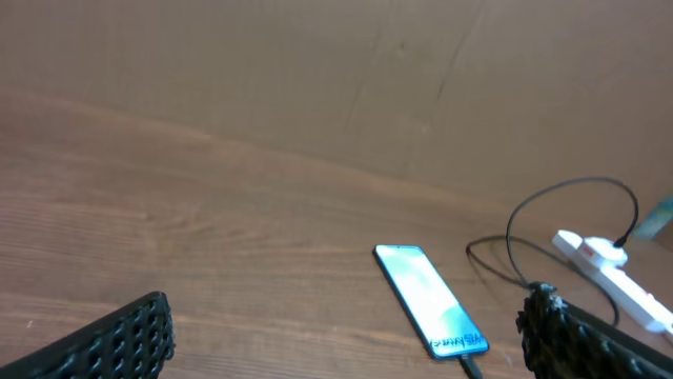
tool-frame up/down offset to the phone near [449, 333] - Down by 8.5 in
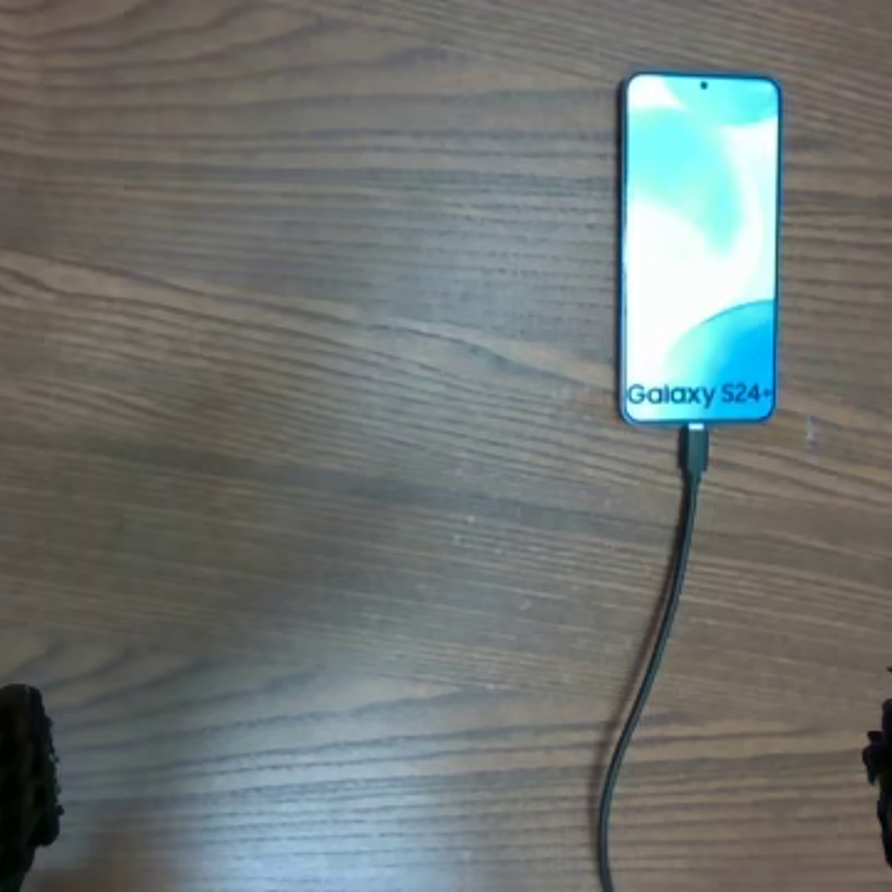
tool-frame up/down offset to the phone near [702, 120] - Up by 1.8 in
